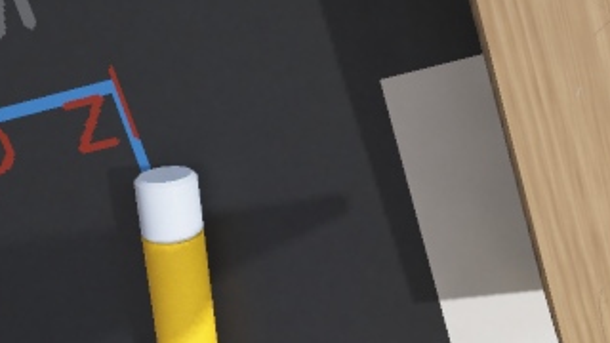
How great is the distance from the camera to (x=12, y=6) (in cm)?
17.8

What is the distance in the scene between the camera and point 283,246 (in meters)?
0.19

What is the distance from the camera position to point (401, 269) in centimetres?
18.4

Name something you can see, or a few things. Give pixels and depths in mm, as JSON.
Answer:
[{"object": "marker", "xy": [185, 338], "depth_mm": 183}]

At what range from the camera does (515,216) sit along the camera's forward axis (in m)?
0.18

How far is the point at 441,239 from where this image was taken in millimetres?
180

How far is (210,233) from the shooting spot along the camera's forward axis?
7.42 inches
